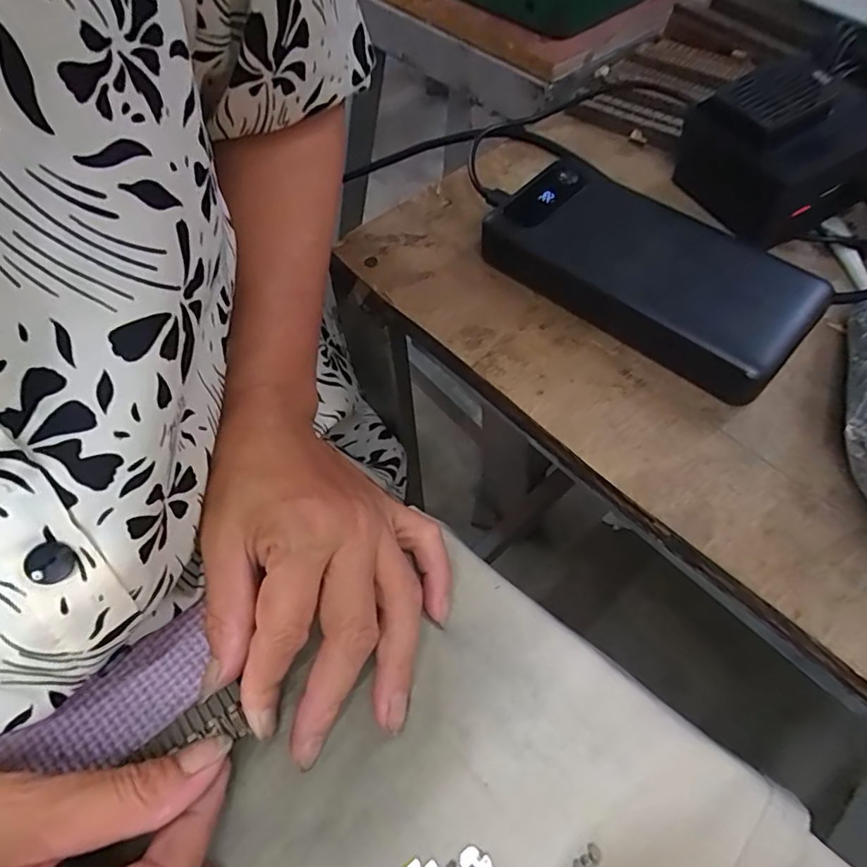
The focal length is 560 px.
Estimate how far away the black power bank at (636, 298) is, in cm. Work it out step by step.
Endpoints: (512, 194), (791, 355)
Actual size ≈ 15.9 cm
Apparent size = √((791 − 512)² + (355 − 194)²) = 322 px
Distance from the camera = focal length × actual size / apparent size = 560 × 15.9 / 322 = 27.7 cm
